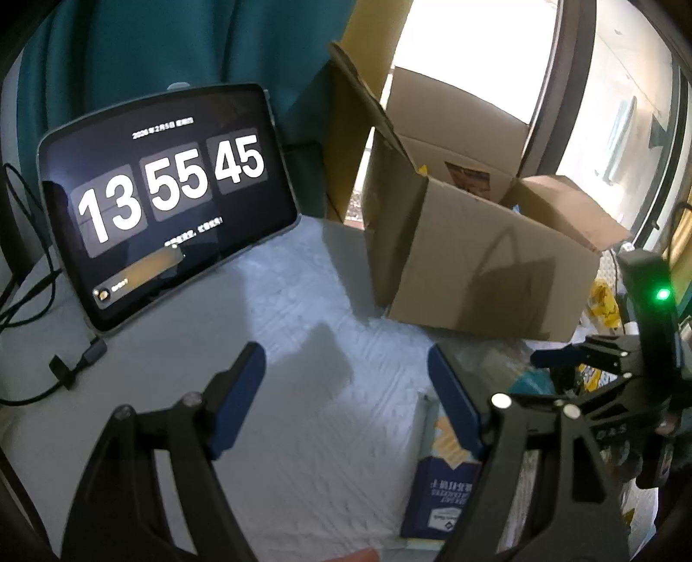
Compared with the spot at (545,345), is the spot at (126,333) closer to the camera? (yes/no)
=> Yes.
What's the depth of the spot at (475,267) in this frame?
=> 7 in.
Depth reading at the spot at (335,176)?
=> 14 in.
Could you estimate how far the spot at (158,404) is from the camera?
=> 5 in.
